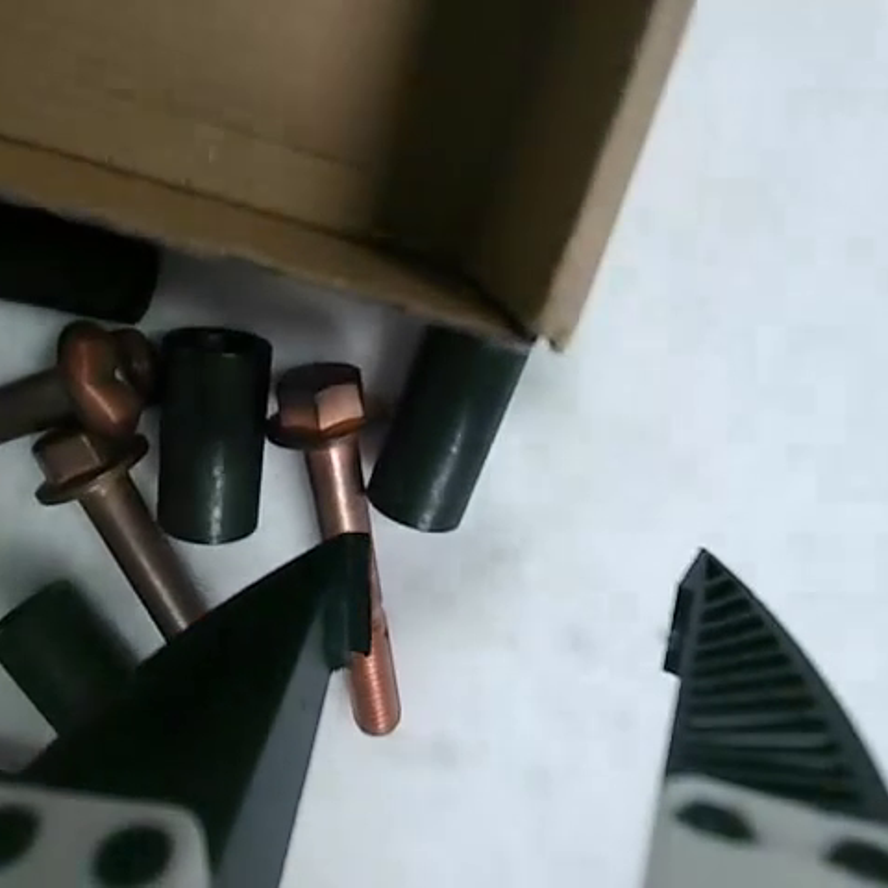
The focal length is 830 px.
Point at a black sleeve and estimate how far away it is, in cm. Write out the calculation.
Position in the image: (213, 435)
Edges: (199, 542), (218, 328)
Size in pixels = sqrt((218 - 199)^2 + (542 - 328)^2) = 215 px
True size: about 3.7 cm
Distance from the camera = focal length * true size / size in pixels = 830 * 3.7 / 215 = 14.3 cm
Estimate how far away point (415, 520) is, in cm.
14.1
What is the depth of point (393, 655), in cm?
16.4
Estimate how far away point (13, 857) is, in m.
0.069
